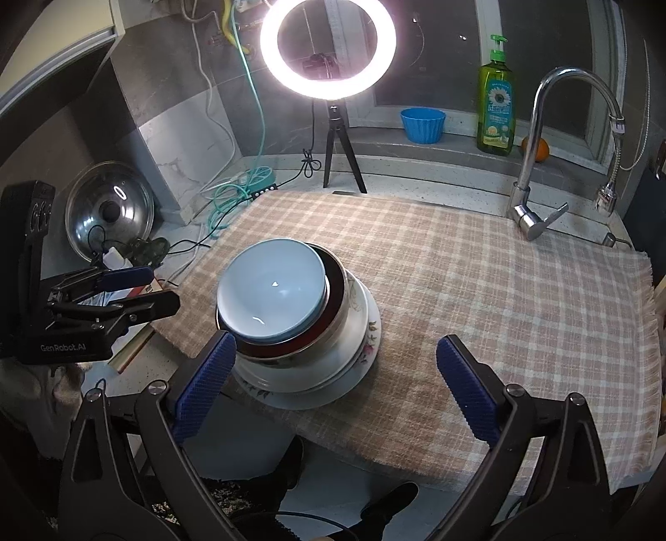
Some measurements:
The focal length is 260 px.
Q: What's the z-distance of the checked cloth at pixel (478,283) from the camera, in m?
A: The depth is 0.327 meters.
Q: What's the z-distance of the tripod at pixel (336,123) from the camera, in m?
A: The depth is 0.484 meters.
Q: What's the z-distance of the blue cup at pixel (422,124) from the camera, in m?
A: The depth is 0.490 meters.
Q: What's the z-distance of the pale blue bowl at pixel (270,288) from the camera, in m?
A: The depth is 0.248 meters.
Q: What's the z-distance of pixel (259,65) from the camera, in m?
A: The depth is 0.508 meters.
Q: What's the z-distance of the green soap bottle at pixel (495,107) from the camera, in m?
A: The depth is 0.384 meters.
